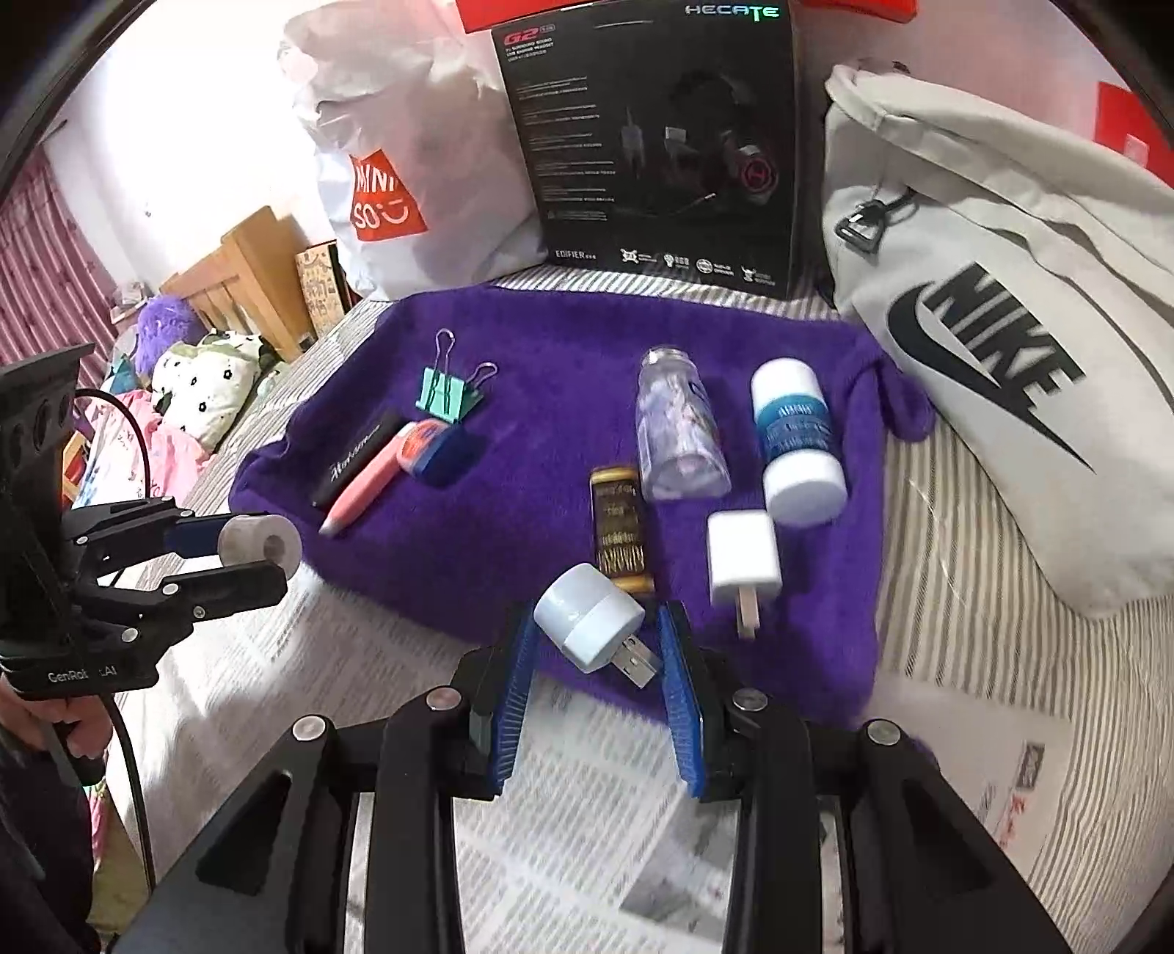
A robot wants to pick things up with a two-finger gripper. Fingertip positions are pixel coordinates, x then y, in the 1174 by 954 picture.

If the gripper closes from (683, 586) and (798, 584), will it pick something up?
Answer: Yes

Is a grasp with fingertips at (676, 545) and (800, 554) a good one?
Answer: Yes

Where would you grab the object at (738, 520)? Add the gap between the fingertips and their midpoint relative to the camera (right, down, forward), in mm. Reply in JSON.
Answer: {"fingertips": [[683, 589], [796, 578]], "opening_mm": 47, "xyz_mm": [58, 34, 171]}

